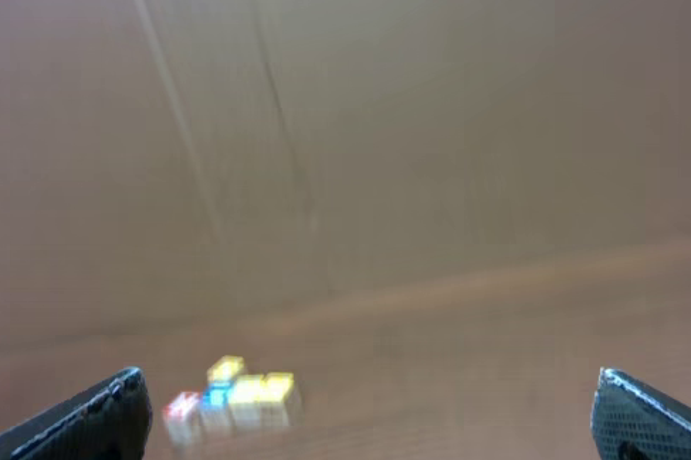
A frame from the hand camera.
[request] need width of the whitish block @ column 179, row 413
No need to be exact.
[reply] around 3 cm
